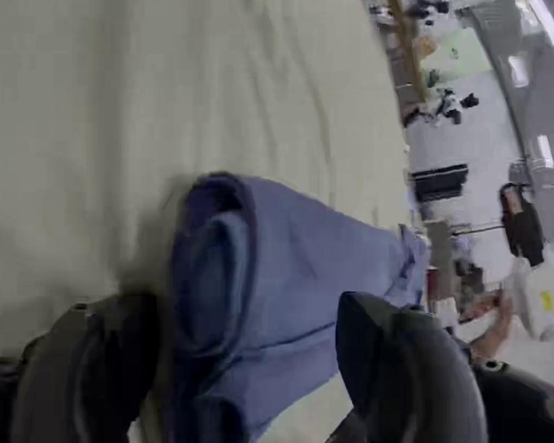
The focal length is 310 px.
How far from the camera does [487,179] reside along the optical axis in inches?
180.37

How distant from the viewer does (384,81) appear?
819mm

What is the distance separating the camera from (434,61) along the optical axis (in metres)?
4.487

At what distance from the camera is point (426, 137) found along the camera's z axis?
190.69 inches

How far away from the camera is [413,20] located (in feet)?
6.542

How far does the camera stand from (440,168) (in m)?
4.836

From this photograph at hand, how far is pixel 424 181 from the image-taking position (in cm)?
514.7

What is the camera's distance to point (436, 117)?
379.9cm

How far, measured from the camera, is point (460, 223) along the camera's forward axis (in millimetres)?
4826
